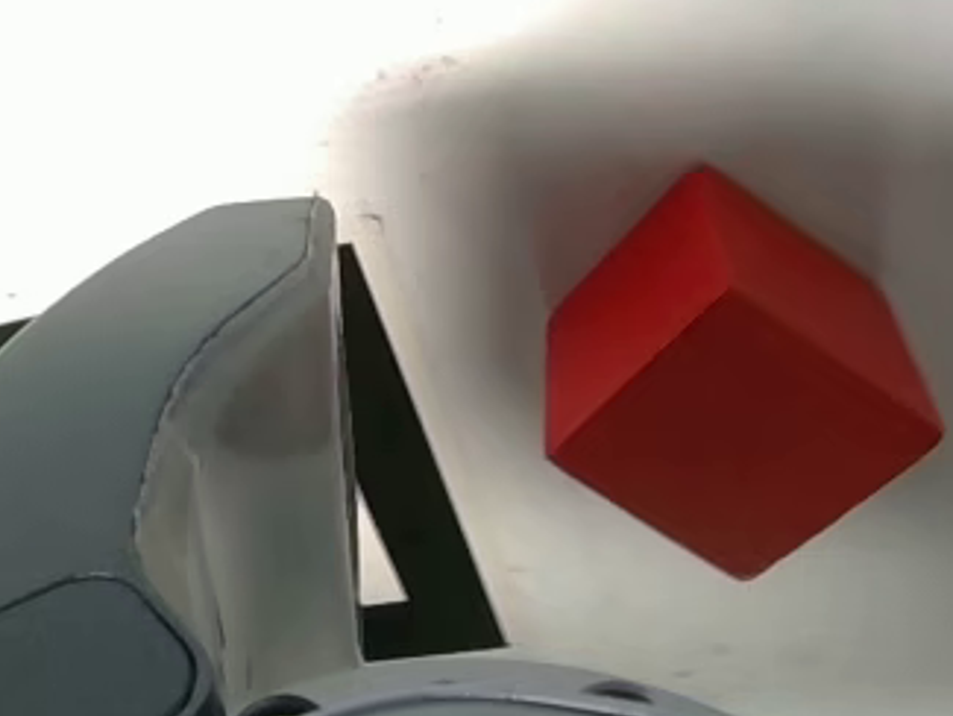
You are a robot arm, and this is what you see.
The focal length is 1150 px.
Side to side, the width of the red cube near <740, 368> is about 5.4 centimetres.
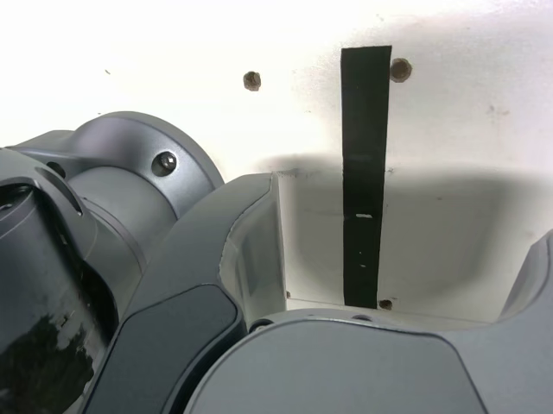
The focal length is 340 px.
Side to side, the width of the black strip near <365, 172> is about 1.9 centimetres.
